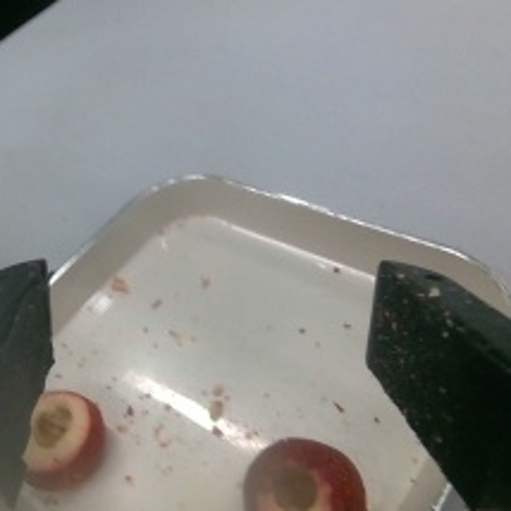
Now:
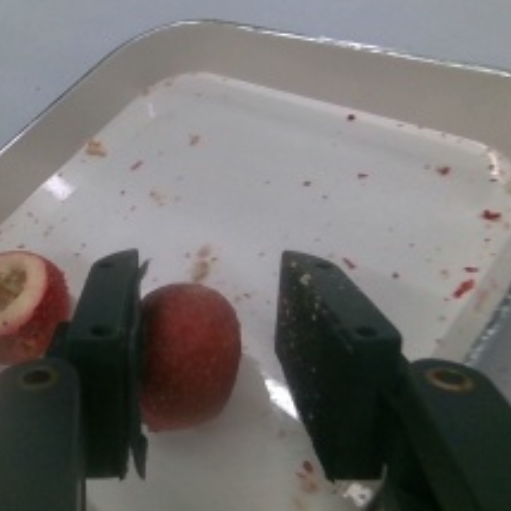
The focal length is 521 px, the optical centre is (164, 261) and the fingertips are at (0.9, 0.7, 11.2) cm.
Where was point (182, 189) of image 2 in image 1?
[197, 330]
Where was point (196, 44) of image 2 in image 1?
[203, 194]
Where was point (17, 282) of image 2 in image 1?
[62, 419]
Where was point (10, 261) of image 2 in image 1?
[56, 400]
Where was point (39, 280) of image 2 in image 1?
[83, 421]
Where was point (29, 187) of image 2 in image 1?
[62, 319]
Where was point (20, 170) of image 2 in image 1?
[55, 306]
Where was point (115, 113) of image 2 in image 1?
[135, 251]
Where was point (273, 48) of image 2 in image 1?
[269, 207]
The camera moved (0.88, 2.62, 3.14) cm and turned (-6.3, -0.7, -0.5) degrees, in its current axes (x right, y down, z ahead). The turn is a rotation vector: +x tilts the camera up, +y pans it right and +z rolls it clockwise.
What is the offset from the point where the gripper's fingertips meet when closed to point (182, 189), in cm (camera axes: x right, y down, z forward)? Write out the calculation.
Match in image 1: (197, 330)
Lens distortion: small
With the camera's turn undone = (197, 330) rotated by (6.3, 0.7, 0.5) degrees = (203, 273)
Parallax in y = 273 - 189 = 84 px
Pixels from centre = 273 - 261 = 12 px
Depth = (focal length * move down - pixels from centre * move ahead) / parallax = (521 * 2.62 - 12 * 3.14) / 84 = (1365.02 - 37.68) / 84 = 1327.34 / 84 = 15.8 cm
Right of the camera = (x - centre x) * depth / focal length = (182 - 164) * 15.8 / 521 = 0.5 cm
Down from the camera = (y - centre y) * depth / focal length = (189 - 261) * 15.8 / 521 = -2.2 cm
Offset = (right, down, depth) - fingertips = (0.5, -2.2, 15.8) - (0.9, 0.7, 11.2) = (-0.4, -2.9, 4.6) cm
Between the fingers? no
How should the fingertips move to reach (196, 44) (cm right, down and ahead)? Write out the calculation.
Match in image 1: (203, 194)
Lens distortion: small
With the camera's turn undone = (203, 194) rotated by (6.3, 0.7, 0.5) degrees = (211, 135)
Parallax in y = 135 - 44 = 91 px
Pixels from centre = 135 - 261 = -126 px
Depth = (focal length * move down - pixels from centre * move ahead) / parallax = (521 * 2.62 - (-126) * 3.14) / 91 = (1365.02 - (-395.64)) / 91 = 1760.66 / 91 = 19.3 cm
Right of the camera = (x - centre x) * depth / focal length = (196 - 164) * 19.3 / 521 = 1.2 cm
Down from the camera = (y - centre y) * depth / focal length = (44 - 261) * 19.3 / 521 = -8.0 cm
Offset = (right, down, depth) - fingertips = (1.2, -8.0, 19.3) - (0.9, 0.7, 11.2) = (0.3, -8.7, 8.1) cm
Between the fingers? no
